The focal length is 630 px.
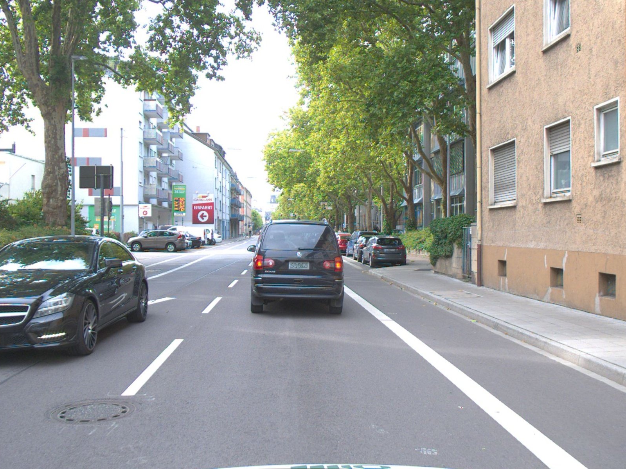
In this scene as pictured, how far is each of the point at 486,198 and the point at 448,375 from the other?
35.3ft

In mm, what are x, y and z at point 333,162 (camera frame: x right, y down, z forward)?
(1492, -5026, 46014)

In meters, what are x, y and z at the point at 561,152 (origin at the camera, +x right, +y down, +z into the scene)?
(4.97, -1.57, 12.66)

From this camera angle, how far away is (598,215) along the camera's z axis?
11.0 meters

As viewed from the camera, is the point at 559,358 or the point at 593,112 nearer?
the point at 559,358

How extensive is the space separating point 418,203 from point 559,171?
46.6 metres

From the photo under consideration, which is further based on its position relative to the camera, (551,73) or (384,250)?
(384,250)

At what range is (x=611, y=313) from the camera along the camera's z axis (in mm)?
10570

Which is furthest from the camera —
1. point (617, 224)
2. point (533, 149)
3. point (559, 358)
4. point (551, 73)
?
point (533, 149)

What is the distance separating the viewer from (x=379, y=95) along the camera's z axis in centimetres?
2185

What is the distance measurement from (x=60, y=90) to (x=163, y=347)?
24821 mm

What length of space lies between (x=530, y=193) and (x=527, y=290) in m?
2.08

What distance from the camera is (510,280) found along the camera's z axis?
15.1m

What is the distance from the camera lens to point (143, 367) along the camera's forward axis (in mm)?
6919

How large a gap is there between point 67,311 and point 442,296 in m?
9.31

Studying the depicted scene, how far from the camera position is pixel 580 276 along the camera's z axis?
11.7 m

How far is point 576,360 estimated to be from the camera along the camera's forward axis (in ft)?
25.2

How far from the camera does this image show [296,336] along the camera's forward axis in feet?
30.1

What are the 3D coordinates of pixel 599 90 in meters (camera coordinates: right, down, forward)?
(4.94, -2.38, 10.94)

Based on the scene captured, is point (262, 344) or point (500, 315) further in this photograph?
point (500, 315)

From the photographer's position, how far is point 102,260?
361 inches

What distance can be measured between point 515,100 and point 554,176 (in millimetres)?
2545

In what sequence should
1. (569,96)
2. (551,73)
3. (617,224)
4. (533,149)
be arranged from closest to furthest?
1. (617,224)
2. (569,96)
3. (551,73)
4. (533,149)
